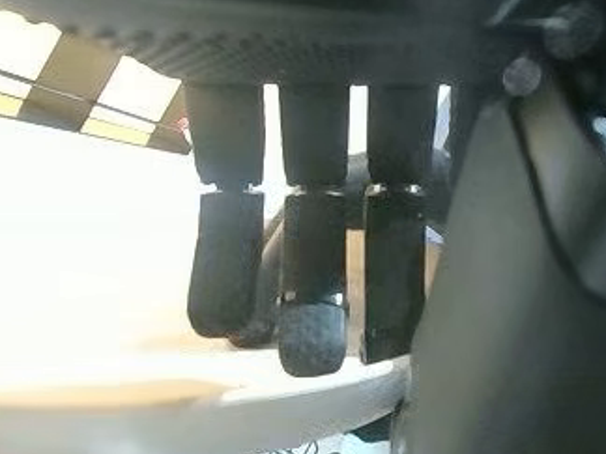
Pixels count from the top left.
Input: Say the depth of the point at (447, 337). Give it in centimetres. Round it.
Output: 7 cm
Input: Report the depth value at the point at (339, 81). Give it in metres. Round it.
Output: 0.08 m
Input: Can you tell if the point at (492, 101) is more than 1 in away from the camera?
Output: yes
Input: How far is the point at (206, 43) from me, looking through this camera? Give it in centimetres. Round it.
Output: 7 cm
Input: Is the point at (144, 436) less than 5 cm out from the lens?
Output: no
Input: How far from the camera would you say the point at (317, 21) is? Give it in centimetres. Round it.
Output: 6 cm
